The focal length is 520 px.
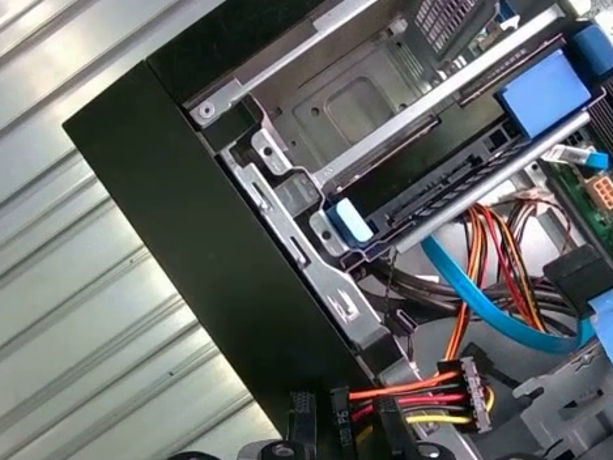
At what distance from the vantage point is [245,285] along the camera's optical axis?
16.9cm

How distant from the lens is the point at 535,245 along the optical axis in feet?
1.084

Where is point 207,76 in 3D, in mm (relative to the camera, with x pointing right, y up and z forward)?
(-32, 50, 167)

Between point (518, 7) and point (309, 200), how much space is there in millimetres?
119

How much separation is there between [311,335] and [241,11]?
4.23 inches

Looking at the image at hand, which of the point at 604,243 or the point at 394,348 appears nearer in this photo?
the point at 394,348

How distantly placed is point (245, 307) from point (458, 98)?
0.105 metres

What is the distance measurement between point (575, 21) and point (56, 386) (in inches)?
14.33

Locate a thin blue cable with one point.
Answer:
[482, 306]

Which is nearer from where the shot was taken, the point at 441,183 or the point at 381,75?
the point at 441,183

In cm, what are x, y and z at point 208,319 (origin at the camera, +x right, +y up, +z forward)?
(-3.2, -2.9, 17.1)

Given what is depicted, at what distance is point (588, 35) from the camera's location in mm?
172

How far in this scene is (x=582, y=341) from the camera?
0.154 m

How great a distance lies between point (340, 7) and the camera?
17.0 centimetres

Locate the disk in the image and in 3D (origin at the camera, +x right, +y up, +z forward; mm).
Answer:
[446, 179], at (51, 18, 186)

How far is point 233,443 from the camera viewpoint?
0.349 metres

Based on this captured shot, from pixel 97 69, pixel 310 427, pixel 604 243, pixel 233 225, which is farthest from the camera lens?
pixel 97 69

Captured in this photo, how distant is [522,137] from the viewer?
184 mm

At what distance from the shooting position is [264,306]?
0.556 feet
